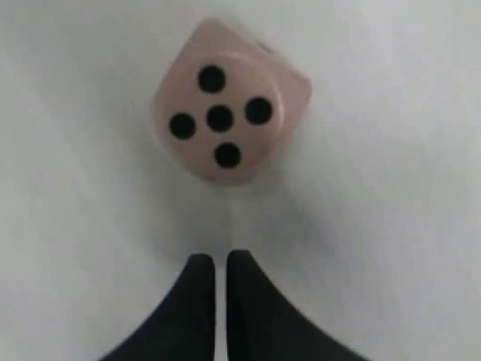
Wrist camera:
Quick check: width of the die in centimetres? Tell me briefly.
=> About 2.9 centimetres, judging by the image.
